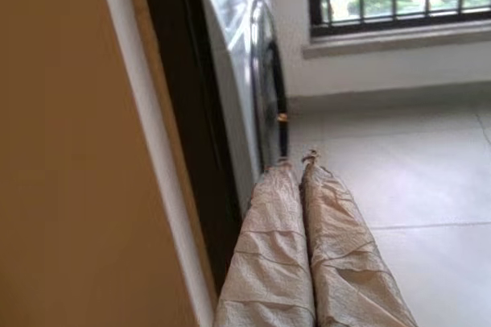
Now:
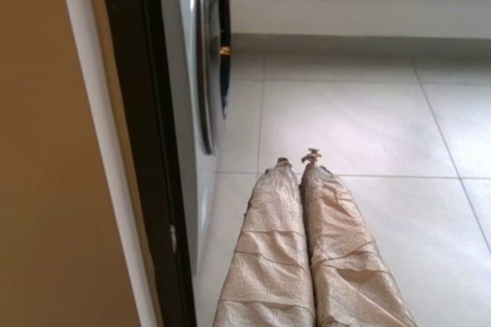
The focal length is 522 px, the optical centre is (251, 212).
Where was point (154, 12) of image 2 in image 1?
[212, 100]
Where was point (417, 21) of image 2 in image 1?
[472, 66]
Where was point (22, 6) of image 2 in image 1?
[97, 110]
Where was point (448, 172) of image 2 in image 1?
out of view
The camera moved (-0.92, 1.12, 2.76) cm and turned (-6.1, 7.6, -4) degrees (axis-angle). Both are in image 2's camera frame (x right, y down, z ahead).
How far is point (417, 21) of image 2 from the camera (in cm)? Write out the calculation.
Match in image 1: (472, 66)
Lens distortion: small
Corrected for the turn = (472, 66) rotated by (6.1, -7.6, 4) degrees = (411, 26)
Shift in x = 411 − 417 = -6 px, too small to triangulate
Depth ≈ 208.0 cm
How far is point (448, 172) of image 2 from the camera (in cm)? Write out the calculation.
Match in image 1: out of view, so can't triangulate
Depth ≈ 155.3 cm
